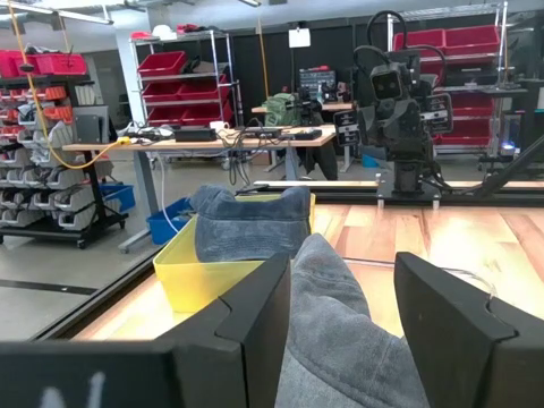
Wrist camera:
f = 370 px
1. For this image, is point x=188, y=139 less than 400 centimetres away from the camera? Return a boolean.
True
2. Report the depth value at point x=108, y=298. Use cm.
The camera is 48 centimetres from point x=108, y=298.
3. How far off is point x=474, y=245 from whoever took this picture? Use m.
Depth: 0.52 metres.
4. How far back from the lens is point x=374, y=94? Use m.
I'd say 0.57 metres.
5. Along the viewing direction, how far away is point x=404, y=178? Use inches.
Its depth is about 28 inches.
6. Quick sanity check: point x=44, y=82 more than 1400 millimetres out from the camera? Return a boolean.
True
